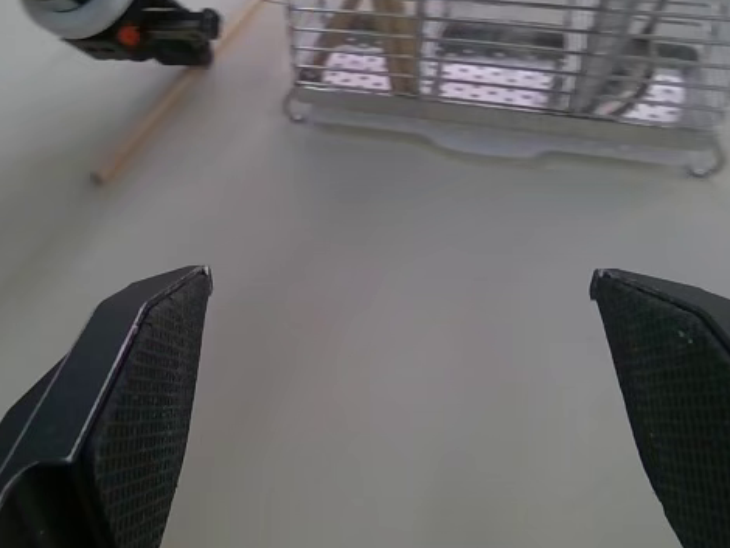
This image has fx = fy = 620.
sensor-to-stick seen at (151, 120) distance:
324 mm.
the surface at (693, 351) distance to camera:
78 mm.
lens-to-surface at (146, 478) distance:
68 mm.
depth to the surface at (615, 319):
100 mm.
